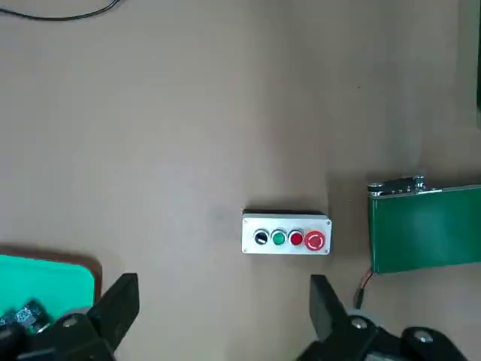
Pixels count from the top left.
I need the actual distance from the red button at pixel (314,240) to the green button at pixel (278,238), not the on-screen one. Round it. ~3 inches
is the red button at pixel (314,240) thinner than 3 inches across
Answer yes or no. yes
